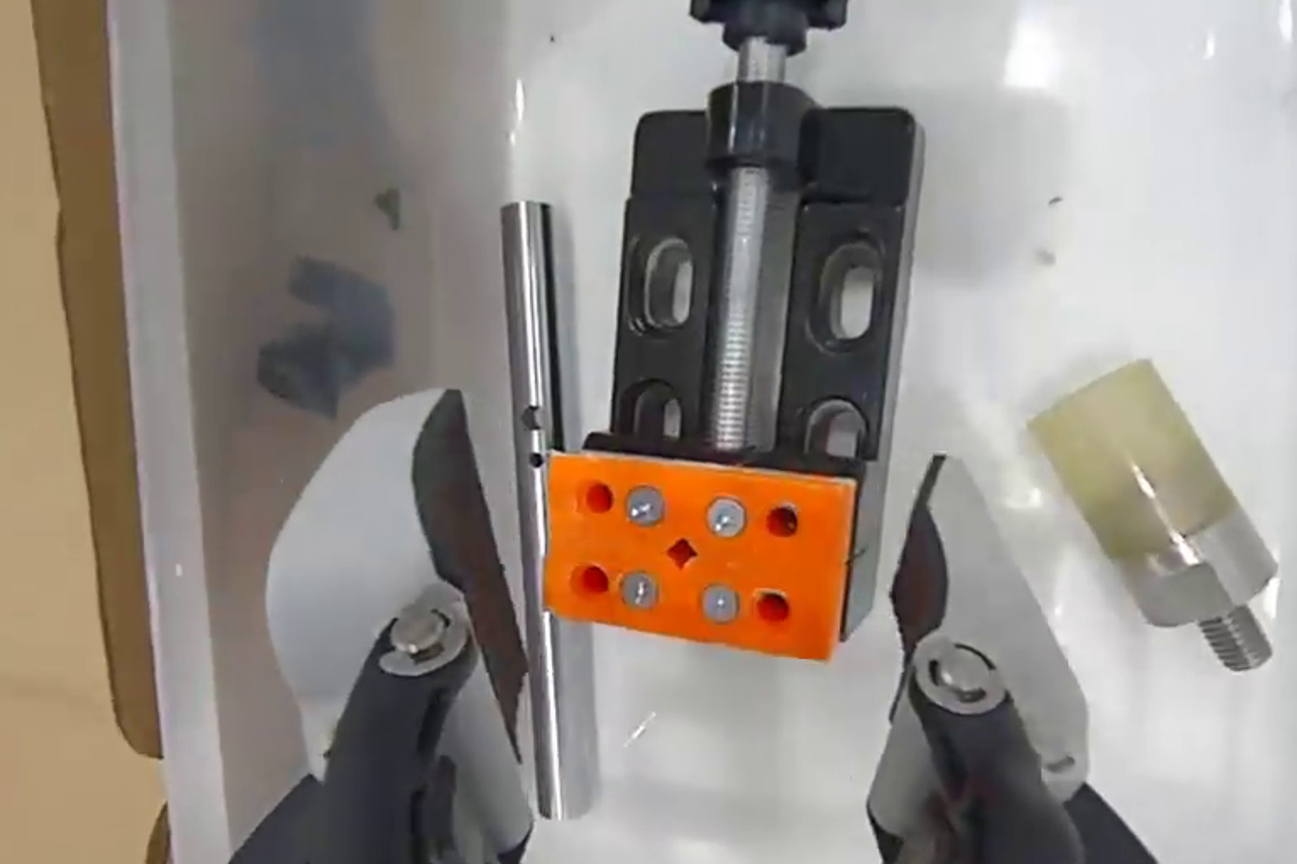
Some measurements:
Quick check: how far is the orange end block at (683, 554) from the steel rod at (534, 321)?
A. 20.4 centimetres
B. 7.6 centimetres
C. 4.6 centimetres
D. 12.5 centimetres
B

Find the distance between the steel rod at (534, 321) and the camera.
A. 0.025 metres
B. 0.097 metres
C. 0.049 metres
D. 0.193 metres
D

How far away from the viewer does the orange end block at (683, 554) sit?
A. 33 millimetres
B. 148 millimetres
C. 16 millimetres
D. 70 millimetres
B

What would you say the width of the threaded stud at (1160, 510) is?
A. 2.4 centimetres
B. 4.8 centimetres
A

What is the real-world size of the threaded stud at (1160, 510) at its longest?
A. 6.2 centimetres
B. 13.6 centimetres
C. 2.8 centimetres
A

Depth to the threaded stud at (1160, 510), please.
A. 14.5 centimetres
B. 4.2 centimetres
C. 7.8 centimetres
A

